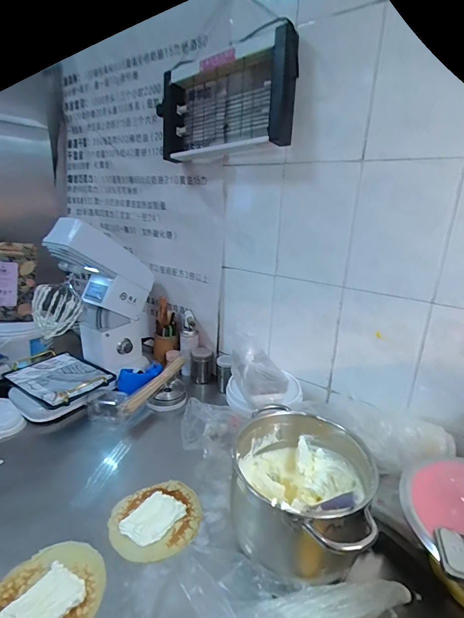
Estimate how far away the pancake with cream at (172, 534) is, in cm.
67.2
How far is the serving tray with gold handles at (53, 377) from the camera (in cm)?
107.3
